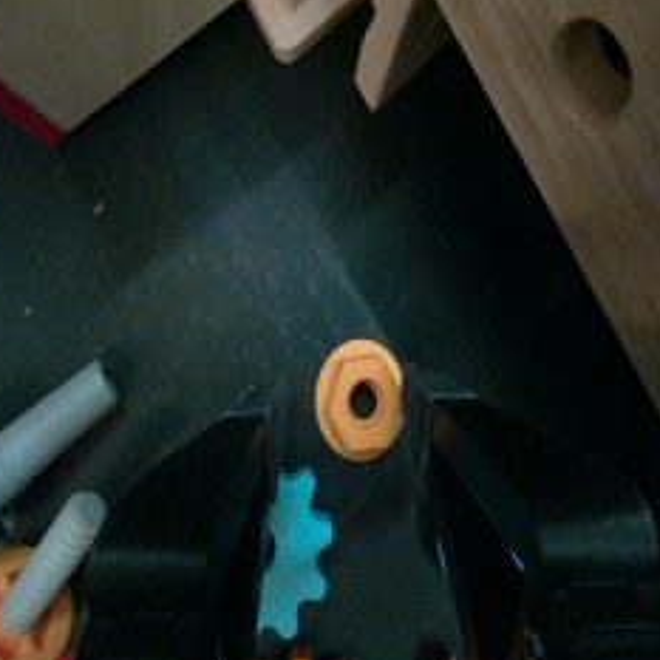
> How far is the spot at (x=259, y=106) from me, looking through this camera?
0.134 metres
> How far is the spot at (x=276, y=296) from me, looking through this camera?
0.132 metres
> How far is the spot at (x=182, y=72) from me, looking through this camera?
0.132 metres
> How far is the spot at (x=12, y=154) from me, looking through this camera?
0.127 metres
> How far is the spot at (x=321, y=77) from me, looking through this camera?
0.136 metres
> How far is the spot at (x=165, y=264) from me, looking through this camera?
0.129 metres
